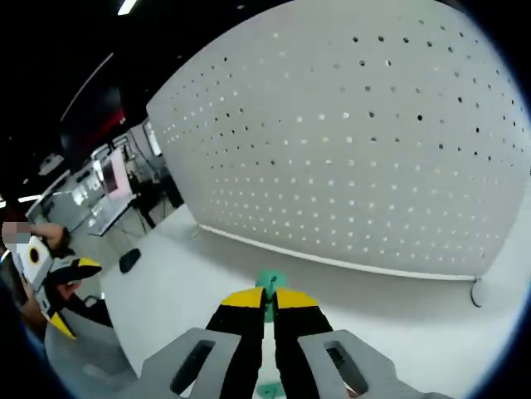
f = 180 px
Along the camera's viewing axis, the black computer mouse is 15.1 inches out.
